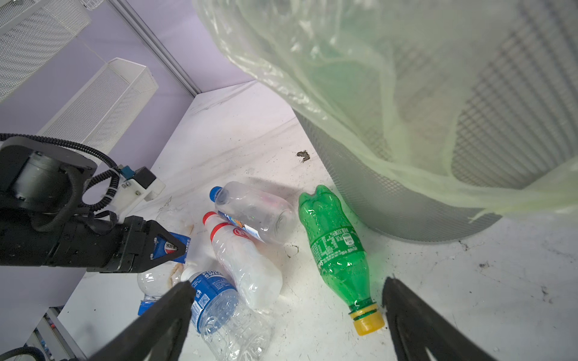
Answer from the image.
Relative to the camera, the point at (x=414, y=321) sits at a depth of 73 mm.
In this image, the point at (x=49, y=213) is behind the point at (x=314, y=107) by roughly 126 mm.
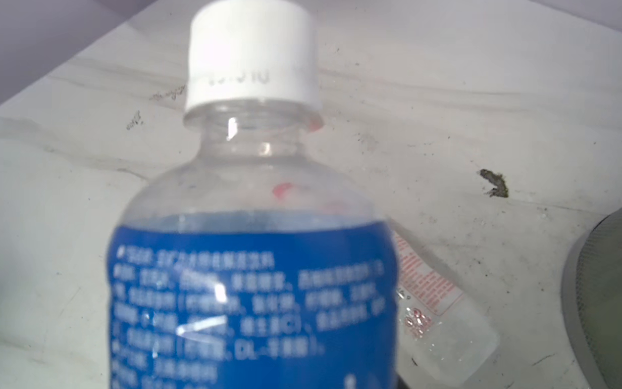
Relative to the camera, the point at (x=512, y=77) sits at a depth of 427 mm.
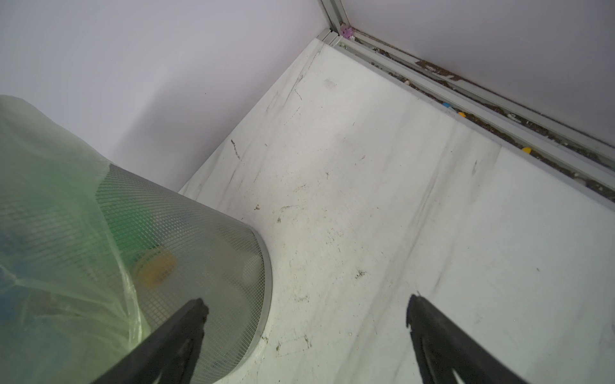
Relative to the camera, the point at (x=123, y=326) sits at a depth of 147 mm.
